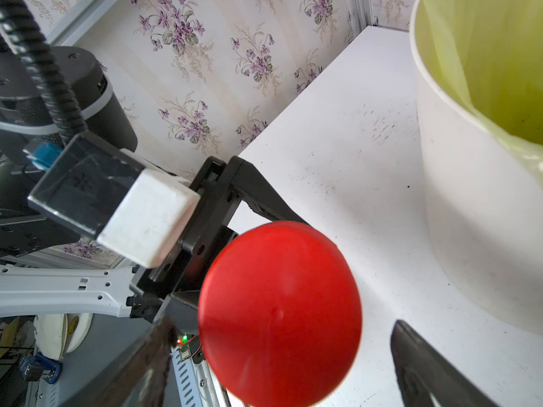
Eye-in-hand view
approach-axis distance from fingertips to the yellow bag at column 520, row 63	19.4 cm
the yellow bag at column 520, row 63 vertical alignment error from the tool axis, hand camera	9.8 cm up
